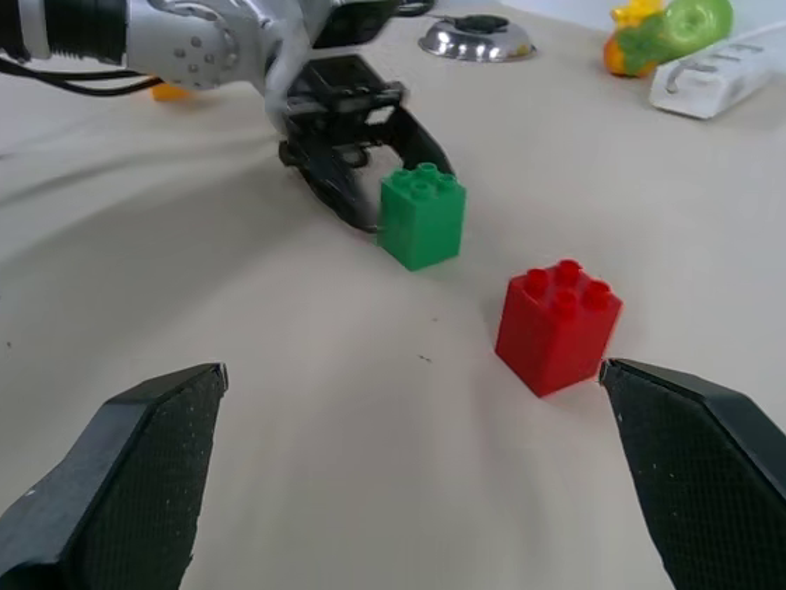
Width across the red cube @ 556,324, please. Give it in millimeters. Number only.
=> 43
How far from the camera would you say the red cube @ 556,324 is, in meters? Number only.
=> 0.204
